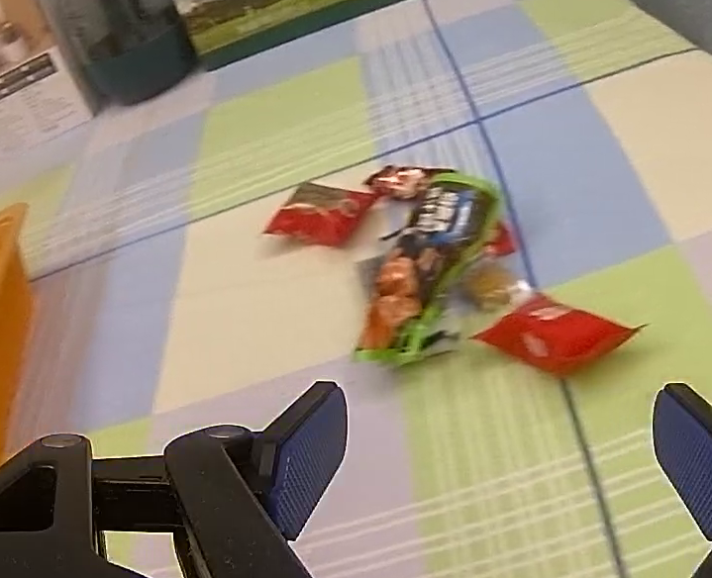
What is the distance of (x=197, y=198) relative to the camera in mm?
557

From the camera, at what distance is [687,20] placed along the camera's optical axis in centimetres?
91.3

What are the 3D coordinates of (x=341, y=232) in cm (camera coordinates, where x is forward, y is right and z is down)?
(43.9, -0.9, -3.3)

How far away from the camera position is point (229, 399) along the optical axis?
0.40 meters

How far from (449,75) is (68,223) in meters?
0.34

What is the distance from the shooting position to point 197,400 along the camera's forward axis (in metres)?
0.40

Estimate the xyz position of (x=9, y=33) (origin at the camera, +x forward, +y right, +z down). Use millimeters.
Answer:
(696, -380, -256)

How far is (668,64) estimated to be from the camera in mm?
466

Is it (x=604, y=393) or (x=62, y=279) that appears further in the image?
(x=62, y=279)

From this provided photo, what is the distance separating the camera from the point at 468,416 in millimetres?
331

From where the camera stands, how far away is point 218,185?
56.1cm

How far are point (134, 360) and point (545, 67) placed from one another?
0.35 metres

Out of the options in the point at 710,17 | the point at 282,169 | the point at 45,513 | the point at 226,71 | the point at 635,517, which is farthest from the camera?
the point at 710,17

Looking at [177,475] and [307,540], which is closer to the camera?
[177,475]

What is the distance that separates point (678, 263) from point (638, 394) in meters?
0.08

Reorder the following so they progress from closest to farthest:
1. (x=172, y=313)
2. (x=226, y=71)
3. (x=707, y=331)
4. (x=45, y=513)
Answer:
(x=45, y=513)
(x=707, y=331)
(x=172, y=313)
(x=226, y=71)

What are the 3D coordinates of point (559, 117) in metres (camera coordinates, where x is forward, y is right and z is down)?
(0.467, 0.133, -0.113)

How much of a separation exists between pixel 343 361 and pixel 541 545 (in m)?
0.15

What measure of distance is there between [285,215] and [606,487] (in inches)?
10.19

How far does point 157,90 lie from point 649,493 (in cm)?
64.1

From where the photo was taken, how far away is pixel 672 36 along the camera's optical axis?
1.608ft

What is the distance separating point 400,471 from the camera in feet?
1.06
